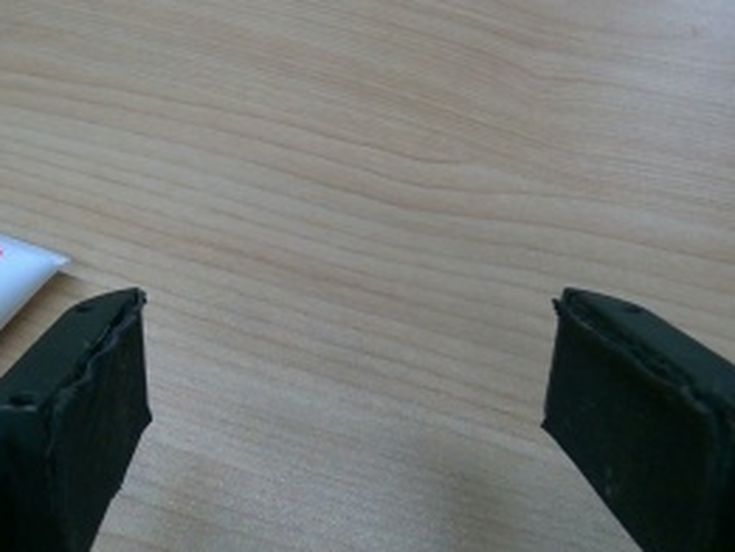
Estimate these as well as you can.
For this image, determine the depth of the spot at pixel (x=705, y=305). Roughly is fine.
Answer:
16 cm
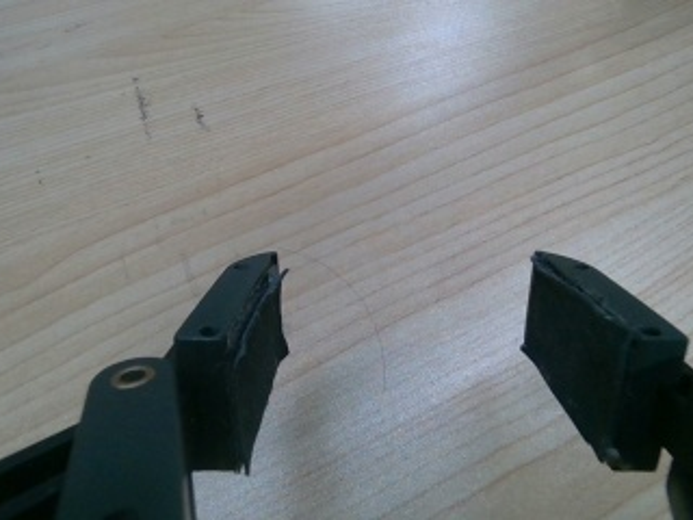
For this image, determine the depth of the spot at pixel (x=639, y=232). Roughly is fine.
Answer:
15 cm
